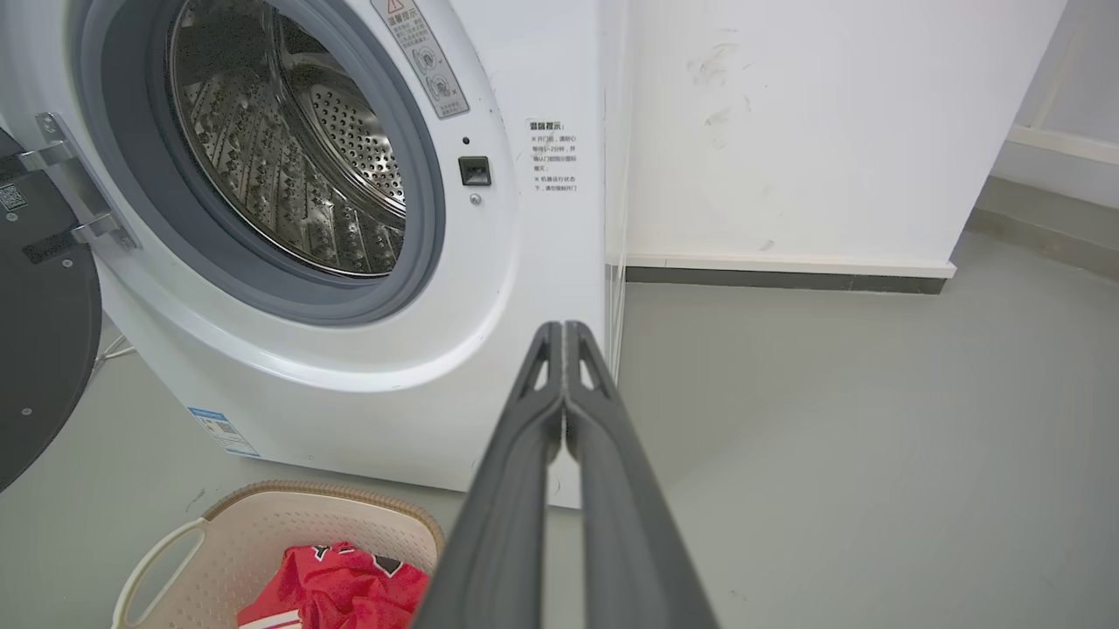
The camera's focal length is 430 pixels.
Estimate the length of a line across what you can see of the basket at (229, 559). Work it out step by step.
Physical size ≈ 28.9 cm
Edges: (122, 590), (417, 507)
Size in pixels = √((417 - 122)² + (590 - 507)²) = 306 px
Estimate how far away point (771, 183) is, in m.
0.84
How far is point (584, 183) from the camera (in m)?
0.29
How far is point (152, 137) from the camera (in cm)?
41.2
